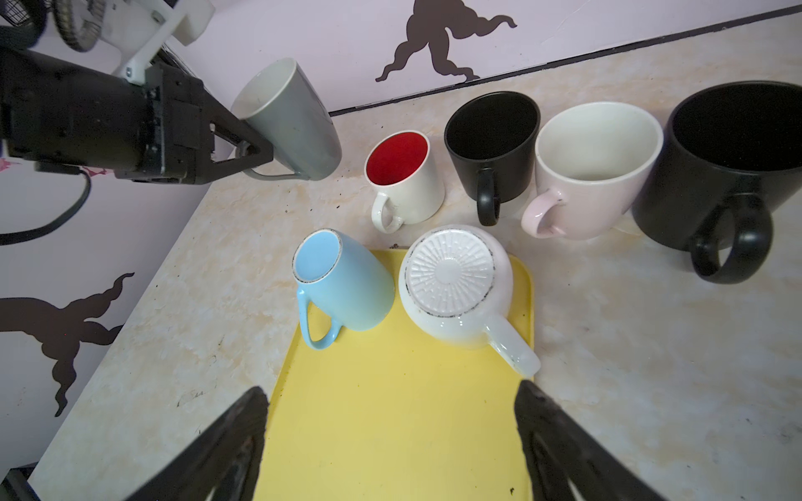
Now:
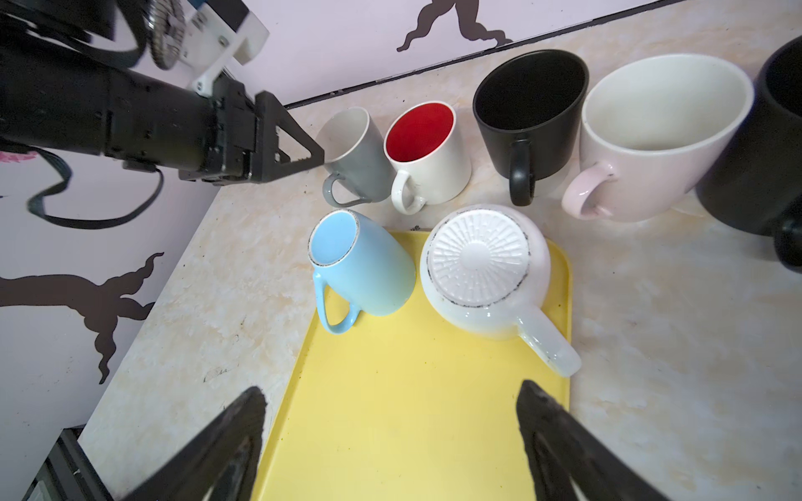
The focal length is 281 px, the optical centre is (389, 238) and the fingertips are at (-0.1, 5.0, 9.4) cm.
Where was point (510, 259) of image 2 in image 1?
[478, 274]
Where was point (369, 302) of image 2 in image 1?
[350, 317]
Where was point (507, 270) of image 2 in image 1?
[476, 283]
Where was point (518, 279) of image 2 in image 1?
[485, 291]
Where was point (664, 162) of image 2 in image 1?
[602, 190]
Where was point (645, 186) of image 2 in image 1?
[589, 210]
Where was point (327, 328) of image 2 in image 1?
[310, 344]
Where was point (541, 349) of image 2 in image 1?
[507, 353]
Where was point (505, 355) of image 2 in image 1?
[478, 363]
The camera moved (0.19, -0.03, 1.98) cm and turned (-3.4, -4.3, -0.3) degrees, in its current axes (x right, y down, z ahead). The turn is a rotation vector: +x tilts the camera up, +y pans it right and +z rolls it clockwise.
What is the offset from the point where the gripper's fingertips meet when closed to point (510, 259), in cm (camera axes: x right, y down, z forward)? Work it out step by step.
Same point in image 1: (478, 274)
Lens distortion: small
With the camera's turn undone = (478, 274) rotated by (3.4, 4.3, 0.3) degrees = (501, 258)
Parallax in x = 501 - 510 = -9 px, too small to triangulate
Depth ≈ 19.1 cm
Right of the camera = (x - centre x) × depth / focal length = (510 - 389) × 19.1 / 281 = 8.2 cm
Down from the camera = (y - centre y) × depth / focal length = (259 - 238) × 19.1 / 281 = 1.4 cm
Offset = (right, down, depth) - fingertips = (8.2, 1.4, 19.1) - (-0.1, 5.0, 9.4) = (8.3, -3.6, 9.7) cm
Between the fingers? no
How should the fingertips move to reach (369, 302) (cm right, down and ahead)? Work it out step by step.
Same point in image 1: (350, 317)
Lens distortion: small
With the camera's turn undone = (350, 317) rotated by (3.4, 4.3, 0.3) degrees = (371, 299)
Parallax in y = 299 - 302 = -3 px, too small to triangulate
Depth ≈ 28.7 cm
Right of the camera ≈ -2.0 cm
Down from the camera ≈ 6.2 cm
Offset = (right, down, depth) - fingertips = (-2.0, 6.2, 28.7) - (-0.1, 5.0, 9.4) = (-1.9, 1.2, 19.3) cm
Between the fingers? no
